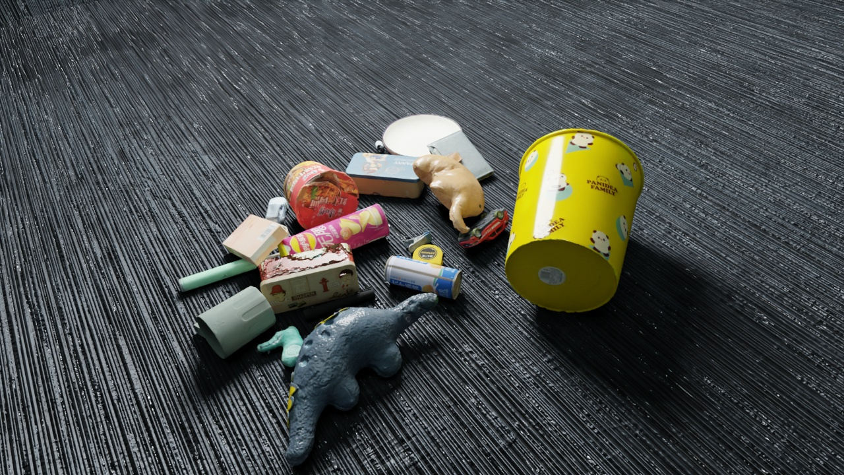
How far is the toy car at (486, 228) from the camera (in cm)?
118.2
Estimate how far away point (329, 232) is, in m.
1.140
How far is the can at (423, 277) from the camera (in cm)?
109.4
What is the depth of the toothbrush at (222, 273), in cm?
116.2
